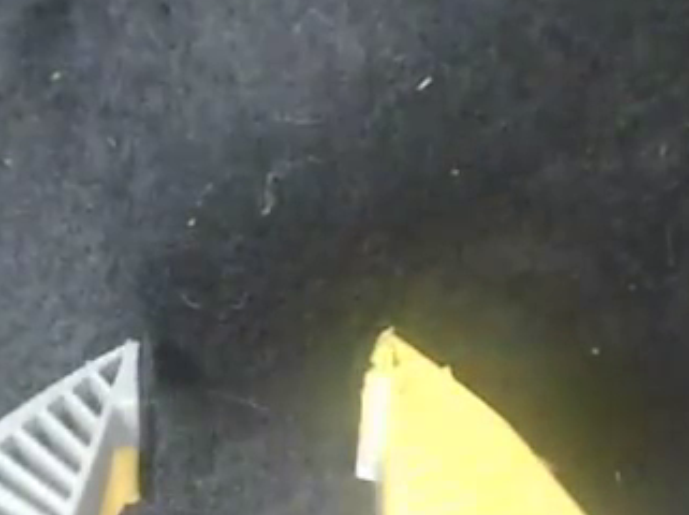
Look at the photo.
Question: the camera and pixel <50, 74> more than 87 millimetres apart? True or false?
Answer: true

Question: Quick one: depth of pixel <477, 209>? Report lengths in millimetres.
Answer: 120 millimetres

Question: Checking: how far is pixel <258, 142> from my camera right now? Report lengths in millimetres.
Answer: 115 millimetres

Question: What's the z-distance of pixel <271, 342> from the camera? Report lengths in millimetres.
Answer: 124 millimetres

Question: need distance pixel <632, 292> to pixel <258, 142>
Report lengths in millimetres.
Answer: 50 millimetres

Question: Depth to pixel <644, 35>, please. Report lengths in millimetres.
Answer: 115 millimetres

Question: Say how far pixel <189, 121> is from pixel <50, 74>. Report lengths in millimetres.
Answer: 17 millimetres

